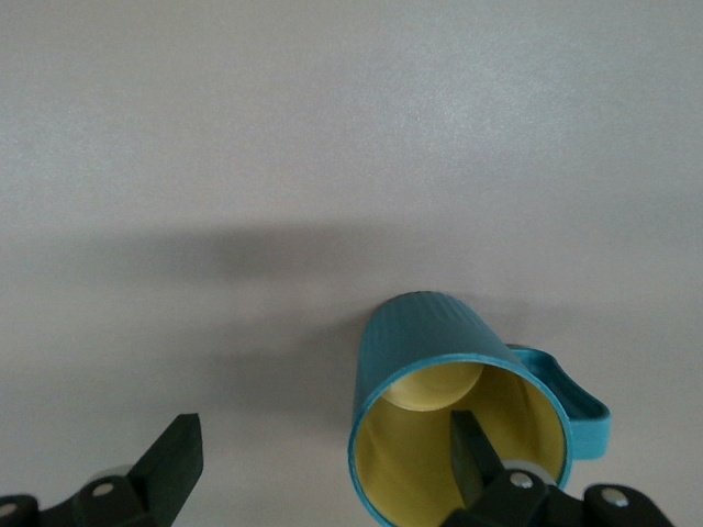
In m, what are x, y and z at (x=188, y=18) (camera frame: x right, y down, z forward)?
(-0.085, -0.127, 0.216)

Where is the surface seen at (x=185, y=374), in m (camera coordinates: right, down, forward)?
(-0.102, 0.066, 0.256)

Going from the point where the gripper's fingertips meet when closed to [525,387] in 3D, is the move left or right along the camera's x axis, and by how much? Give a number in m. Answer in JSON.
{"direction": "right", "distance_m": 0.083}

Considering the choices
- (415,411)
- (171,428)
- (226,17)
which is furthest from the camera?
(415,411)

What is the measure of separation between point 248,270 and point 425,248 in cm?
10.0

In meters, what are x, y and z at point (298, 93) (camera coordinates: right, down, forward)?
(-0.029, -0.090, 0.222)

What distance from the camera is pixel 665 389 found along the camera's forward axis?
0.808 ft

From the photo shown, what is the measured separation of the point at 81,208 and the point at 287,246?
11.8 centimetres

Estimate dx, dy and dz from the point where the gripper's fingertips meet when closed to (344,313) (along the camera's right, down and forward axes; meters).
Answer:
(0.005, -0.032, 0.080)

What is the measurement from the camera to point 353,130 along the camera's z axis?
0.224m

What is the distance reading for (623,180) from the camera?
224mm

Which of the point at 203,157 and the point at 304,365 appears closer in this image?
the point at 203,157

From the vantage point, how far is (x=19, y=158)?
9.19 inches

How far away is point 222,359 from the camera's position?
0.829ft

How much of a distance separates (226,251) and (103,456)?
160 millimetres

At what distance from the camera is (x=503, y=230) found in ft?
0.760

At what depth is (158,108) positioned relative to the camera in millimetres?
225

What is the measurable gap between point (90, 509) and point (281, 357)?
15.6 cm

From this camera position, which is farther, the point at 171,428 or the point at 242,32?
the point at 242,32

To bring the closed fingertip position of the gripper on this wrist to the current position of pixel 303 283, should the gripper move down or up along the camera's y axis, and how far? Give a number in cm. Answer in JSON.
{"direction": "up", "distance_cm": 4.9}

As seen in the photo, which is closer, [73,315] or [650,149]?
[650,149]

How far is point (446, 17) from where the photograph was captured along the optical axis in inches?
8.33

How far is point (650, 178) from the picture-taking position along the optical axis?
22.3 centimetres

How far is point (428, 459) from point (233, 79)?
0.216m

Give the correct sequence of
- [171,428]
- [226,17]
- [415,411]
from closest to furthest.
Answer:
[171,428]
[226,17]
[415,411]

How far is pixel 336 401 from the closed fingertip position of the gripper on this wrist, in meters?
0.094

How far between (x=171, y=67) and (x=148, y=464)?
195 millimetres
